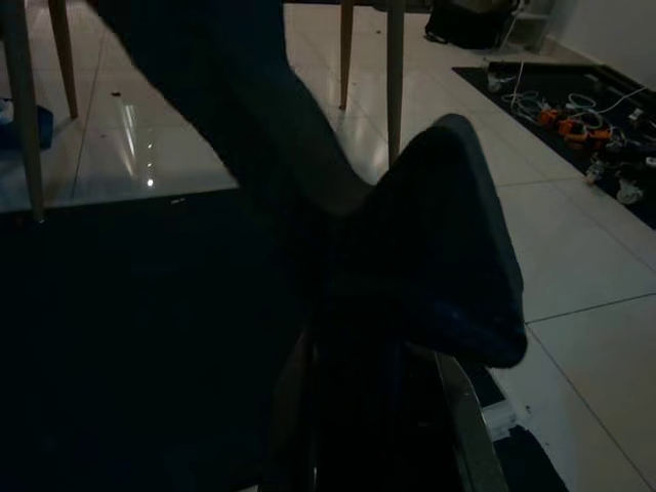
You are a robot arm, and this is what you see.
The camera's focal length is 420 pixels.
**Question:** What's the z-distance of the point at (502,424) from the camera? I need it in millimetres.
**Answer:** 895

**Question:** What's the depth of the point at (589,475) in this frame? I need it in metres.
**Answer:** 0.850

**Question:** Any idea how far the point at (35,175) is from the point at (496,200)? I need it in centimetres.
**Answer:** 134.1

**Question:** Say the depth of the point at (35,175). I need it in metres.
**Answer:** 1.117

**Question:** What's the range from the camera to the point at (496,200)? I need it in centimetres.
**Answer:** 6.9

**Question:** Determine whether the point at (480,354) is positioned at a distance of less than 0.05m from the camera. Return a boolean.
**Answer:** false

